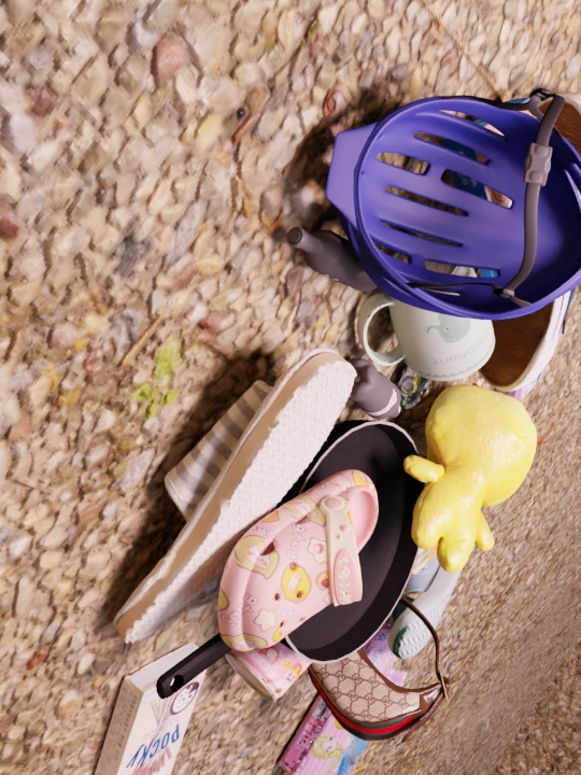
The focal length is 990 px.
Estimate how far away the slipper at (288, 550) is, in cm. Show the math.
Edge pixels: (217, 605), (377, 520)
True size parallel to the image plane ≈ 14.2 cm
Size in the image = sqrt((377 - 217)^2 + (605 - 520)^2) = 181 px
Distance = focal length * true size / size in the image = 990 * 14.2 / 181 = 77.7 cm
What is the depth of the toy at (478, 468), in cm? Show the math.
Edge pixels: (519, 402), (441, 567)
True size parallel to the image plane ≈ 17.7 cm
Size in the image = sqrt((519 - 441)^2 + (567 - 402)^2) = 183 px
Distance = focal length * true size / size in the image = 990 * 17.7 / 183 = 95.8 cm
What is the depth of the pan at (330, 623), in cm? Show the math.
Edge pixels: (360, 422), (168, 696)
True size parallel to the image plane ≈ 29.0 cm
Size in the image = sqrt((360 - 168)^2 + (696 - 422)^2) = 335 px
Distance = focal length * true size / size in the image = 990 * 29.0 / 335 = 85.7 cm
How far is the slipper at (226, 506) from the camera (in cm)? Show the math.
Edge pixels: (337, 351), (114, 625)
True size parallel to the image plane ≈ 26.2 cm
Size in the image = sqrt((337 - 114)^2 + (625 - 351)^2) = 353 px
Distance = focal length * true size / size in the image = 990 * 26.2 / 353 = 73.5 cm
